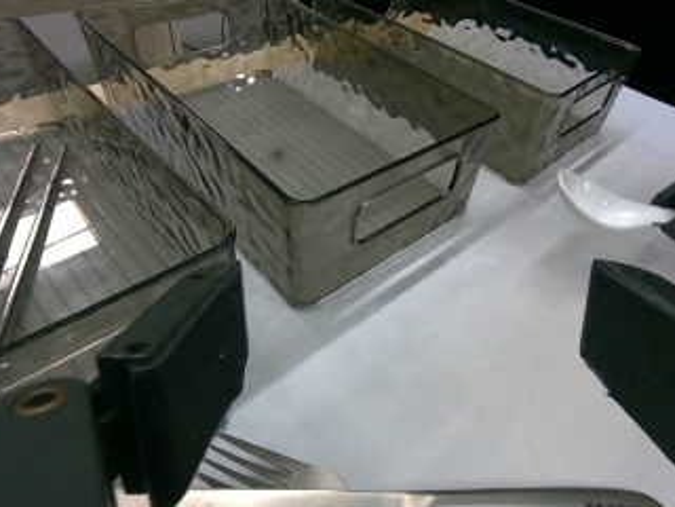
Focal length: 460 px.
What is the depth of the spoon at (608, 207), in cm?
28.5
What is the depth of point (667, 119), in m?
0.476
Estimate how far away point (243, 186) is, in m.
0.228
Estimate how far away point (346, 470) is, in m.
0.196
